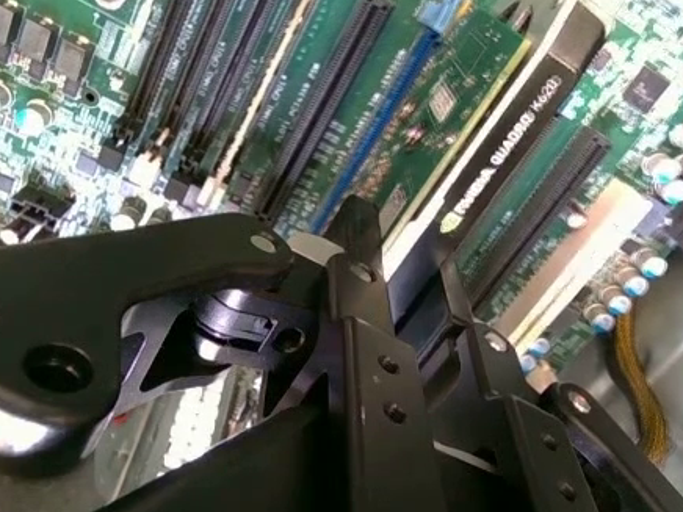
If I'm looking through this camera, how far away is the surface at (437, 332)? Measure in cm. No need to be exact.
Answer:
13 cm from the camera.
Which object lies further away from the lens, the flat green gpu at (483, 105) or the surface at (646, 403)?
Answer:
It's the surface at (646, 403).
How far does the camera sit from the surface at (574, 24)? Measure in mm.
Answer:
I'd estimate 117 mm.
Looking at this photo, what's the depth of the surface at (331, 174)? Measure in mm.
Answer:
204 mm, roughly.
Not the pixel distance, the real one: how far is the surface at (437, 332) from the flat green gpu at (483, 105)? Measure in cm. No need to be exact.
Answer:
approx 5 cm
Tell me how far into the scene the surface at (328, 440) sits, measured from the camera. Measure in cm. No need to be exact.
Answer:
Roughly 8 cm from the viewpoint.
